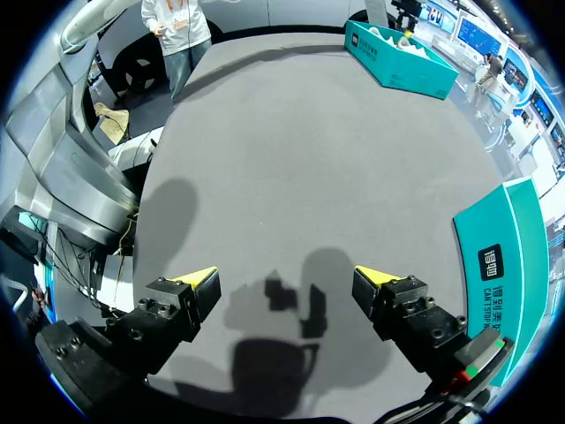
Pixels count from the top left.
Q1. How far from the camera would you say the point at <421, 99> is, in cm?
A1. 40.5

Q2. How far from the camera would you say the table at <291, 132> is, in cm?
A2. 34.4

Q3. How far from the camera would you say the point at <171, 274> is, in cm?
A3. 24.3

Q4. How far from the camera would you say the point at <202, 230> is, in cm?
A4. 27.2

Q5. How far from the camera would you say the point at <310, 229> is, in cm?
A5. 26.6

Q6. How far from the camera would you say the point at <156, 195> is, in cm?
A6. 30.3

